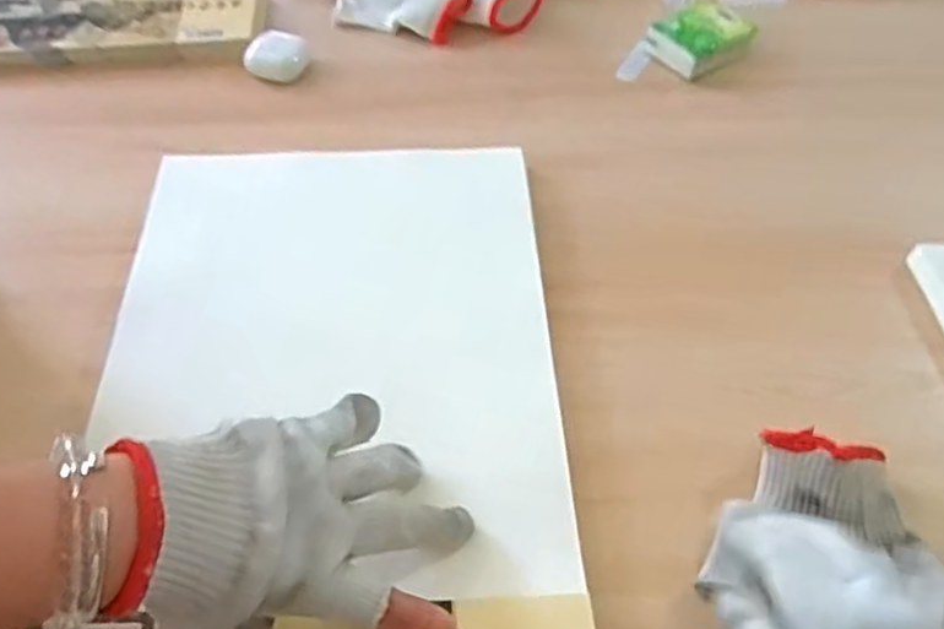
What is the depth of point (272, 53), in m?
0.664
